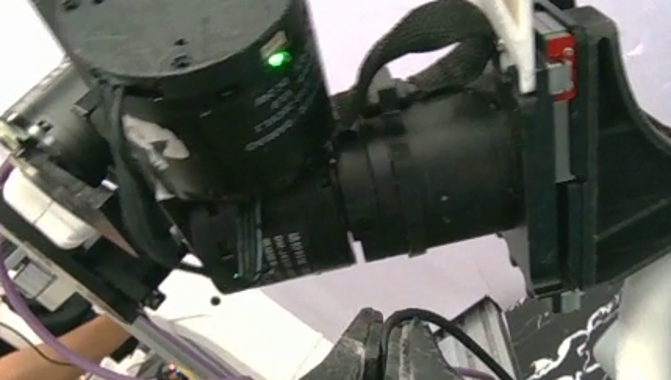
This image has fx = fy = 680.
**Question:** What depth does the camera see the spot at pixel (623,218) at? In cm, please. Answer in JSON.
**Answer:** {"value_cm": 23.6}

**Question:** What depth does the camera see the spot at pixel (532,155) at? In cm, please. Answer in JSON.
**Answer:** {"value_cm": 20.2}

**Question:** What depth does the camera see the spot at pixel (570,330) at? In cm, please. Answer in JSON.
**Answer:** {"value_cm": 63.6}

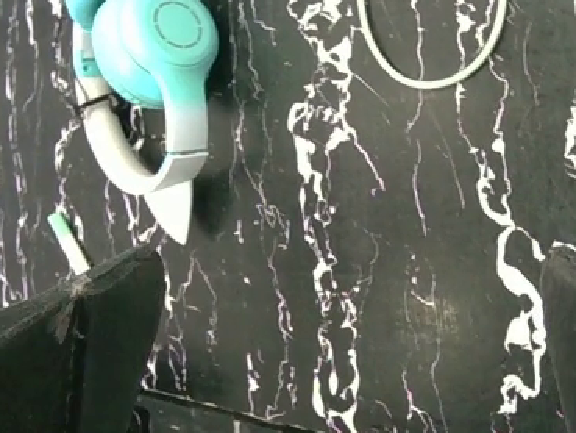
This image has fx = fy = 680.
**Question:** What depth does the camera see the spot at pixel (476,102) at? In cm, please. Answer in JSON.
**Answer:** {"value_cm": 34.9}

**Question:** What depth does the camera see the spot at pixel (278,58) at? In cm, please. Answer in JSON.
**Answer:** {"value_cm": 45.4}

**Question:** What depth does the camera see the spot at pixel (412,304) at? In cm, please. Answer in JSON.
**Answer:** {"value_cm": 38.9}

